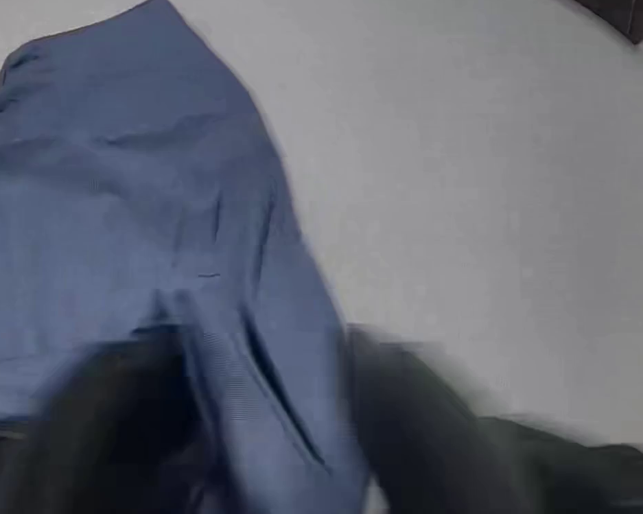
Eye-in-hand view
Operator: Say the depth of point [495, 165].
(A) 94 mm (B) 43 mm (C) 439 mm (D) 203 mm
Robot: (D)
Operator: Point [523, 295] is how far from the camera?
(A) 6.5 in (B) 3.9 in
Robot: (A)
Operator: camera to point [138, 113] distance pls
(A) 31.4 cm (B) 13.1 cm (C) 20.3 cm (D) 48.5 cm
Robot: (C)
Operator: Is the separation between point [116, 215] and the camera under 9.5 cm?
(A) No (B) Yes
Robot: (A)
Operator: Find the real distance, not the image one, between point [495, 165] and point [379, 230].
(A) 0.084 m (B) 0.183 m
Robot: (A)
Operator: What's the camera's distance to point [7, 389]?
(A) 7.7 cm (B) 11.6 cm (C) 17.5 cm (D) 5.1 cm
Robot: (B)
